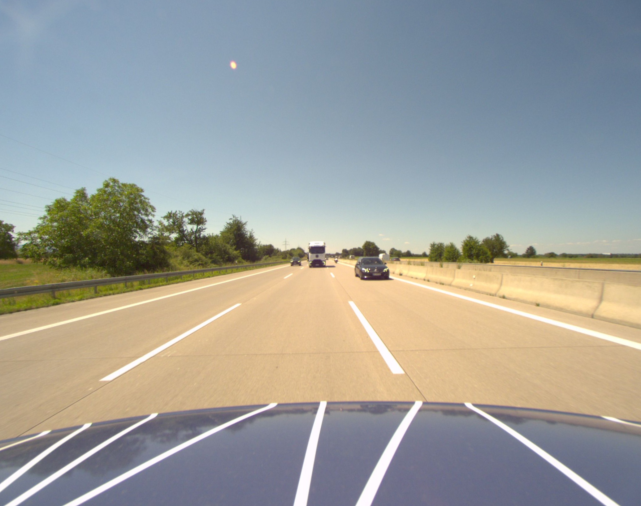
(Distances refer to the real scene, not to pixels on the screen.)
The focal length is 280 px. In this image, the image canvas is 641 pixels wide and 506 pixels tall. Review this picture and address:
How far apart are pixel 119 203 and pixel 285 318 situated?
27844 millimetres

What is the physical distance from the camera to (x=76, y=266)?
1003 inches

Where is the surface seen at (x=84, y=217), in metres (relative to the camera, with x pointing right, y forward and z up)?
(-21.66, 26.28, 3.18)

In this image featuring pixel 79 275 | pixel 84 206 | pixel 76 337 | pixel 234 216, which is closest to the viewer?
pixel 76 337

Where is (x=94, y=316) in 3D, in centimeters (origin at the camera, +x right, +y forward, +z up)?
(-689, 865, -196)

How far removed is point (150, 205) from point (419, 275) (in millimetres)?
27903

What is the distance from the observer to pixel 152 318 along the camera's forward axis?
810cm

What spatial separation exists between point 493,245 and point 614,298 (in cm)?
7777

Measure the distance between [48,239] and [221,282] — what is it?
19.4 meters

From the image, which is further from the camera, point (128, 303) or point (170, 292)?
point (170, 292)

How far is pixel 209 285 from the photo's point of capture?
17706mm

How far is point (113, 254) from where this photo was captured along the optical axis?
1017 inches

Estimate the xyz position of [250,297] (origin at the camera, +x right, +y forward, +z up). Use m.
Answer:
(-2.91, 11.81, -1.90)

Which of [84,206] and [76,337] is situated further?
[84,206]

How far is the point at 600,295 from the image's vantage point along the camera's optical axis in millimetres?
6251

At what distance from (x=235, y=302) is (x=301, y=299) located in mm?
2555

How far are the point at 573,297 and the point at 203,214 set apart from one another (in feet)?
171

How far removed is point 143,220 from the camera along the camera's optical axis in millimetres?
30076

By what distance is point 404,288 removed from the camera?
1387cm

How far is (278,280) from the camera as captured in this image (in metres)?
19.9

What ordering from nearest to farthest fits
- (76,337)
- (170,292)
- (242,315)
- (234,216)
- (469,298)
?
(76,337), (242,315), (469,298), (170,292), (234,216)

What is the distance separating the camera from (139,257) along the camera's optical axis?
27520mm
